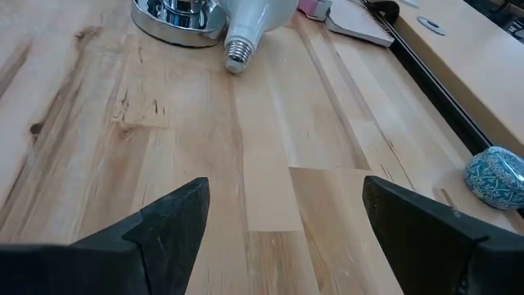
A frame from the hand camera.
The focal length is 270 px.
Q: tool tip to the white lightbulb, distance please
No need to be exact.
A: 22 cm away.
